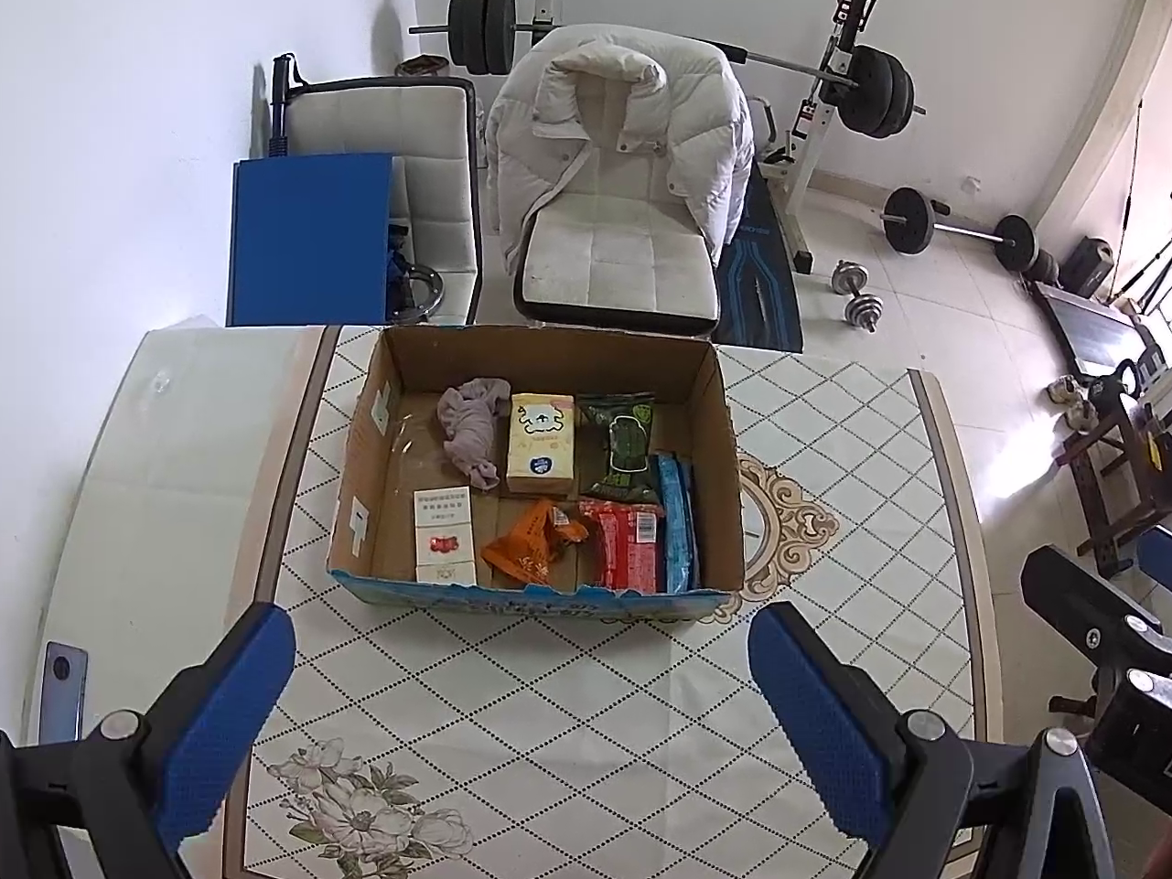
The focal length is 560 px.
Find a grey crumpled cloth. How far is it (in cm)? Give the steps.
Pixel: (471, 426)
Edges: (463, 475), (476, 378)
Apparent size = √((476 - 463)² + (475 - 378)²) = 98 px
True size ≈ 9.9 cm
Distance = focal length × true size / apparent size = 560 × 9.9 / 98 = 56.6 cm
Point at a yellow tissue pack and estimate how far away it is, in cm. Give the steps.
Pixel: (541, 443)
Edges: (508, 441), (573, 446)
Apparent size = √((573 - 508)² + (446 - 441)²) = 65 px
True size ≈ 6.4 cm
Distance = focal length × true size / apparent size = 560 × 6.4 / 65 = 55.1 cm
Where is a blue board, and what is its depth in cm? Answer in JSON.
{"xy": [310, 237], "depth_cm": 92.1}
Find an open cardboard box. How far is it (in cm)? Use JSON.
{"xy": [714, 414], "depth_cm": 51.5}
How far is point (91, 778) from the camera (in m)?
0.05
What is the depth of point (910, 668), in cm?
46.6
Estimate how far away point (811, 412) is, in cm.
62.3
